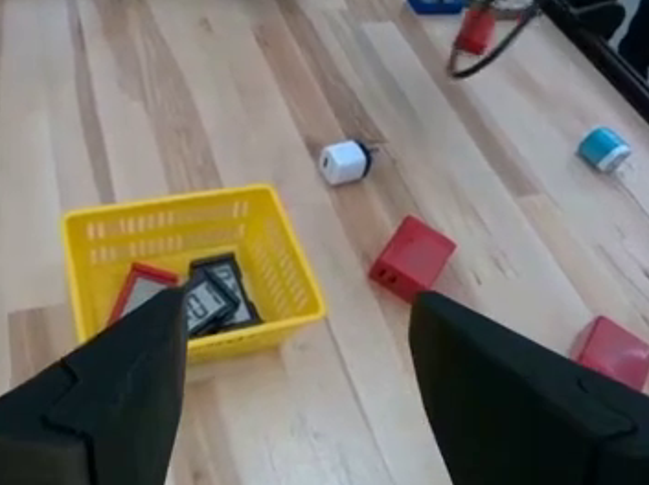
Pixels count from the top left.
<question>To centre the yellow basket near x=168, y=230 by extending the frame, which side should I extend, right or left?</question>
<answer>left</answer>
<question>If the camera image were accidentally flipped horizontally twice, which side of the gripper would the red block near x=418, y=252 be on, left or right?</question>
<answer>right</answer>
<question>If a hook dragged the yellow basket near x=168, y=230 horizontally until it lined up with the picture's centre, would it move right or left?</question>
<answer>right</answer>
